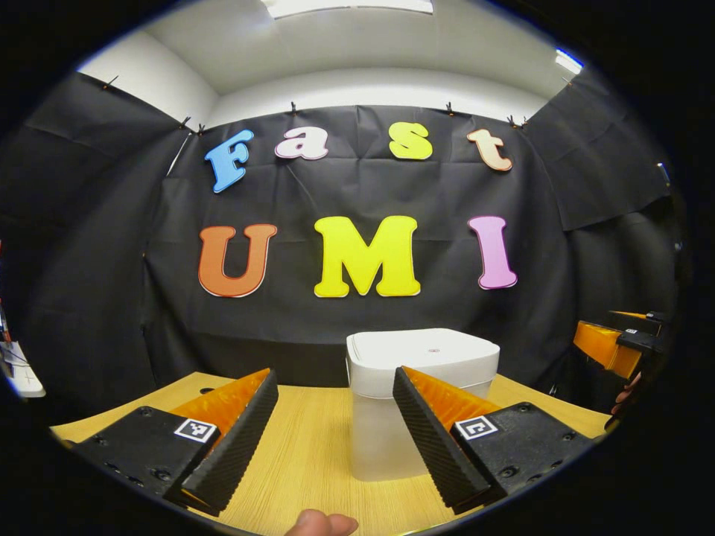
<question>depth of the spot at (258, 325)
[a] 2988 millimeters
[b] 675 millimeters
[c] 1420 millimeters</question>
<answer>b</answer>
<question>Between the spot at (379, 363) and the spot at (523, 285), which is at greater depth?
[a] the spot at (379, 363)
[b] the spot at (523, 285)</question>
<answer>b</answer>
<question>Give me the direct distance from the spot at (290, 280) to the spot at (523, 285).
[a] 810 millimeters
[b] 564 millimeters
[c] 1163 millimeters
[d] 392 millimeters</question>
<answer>a</answer>
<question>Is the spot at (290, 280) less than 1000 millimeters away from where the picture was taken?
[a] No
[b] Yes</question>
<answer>b</answer>
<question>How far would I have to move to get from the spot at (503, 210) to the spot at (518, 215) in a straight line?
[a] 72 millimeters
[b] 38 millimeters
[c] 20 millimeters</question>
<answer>a</answer>
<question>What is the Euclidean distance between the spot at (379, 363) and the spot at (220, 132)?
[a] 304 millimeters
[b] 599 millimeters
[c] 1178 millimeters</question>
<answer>c</answer>
